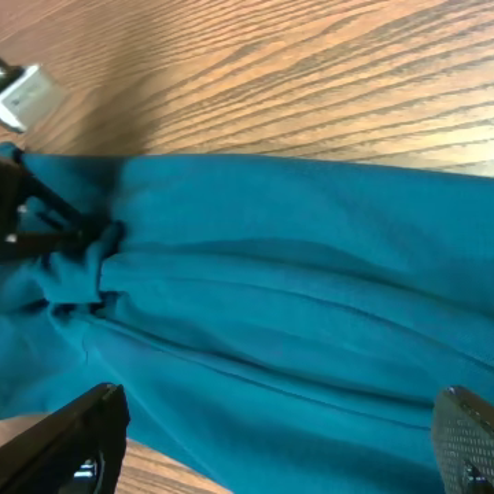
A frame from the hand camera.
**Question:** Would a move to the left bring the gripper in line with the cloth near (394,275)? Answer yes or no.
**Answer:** no

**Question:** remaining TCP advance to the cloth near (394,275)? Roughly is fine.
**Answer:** 5 inches more.

